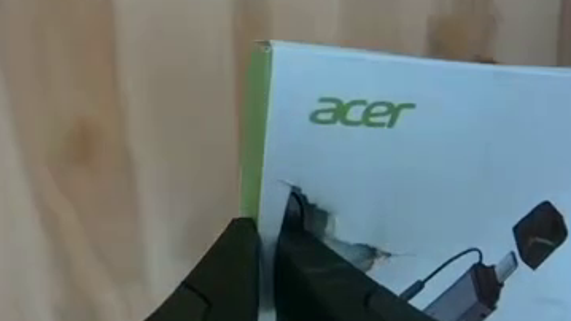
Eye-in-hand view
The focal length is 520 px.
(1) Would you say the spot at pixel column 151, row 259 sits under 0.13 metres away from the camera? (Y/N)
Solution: N
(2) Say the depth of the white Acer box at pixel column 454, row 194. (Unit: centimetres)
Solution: It's about 11.7 centimetres away.
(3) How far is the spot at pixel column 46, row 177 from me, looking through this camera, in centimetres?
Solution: I'd estimate 20.4 centimetres.
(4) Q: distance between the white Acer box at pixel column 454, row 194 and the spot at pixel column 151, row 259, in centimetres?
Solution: roughly 15.8 centimetres
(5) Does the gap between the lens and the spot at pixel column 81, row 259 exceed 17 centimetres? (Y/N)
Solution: Y
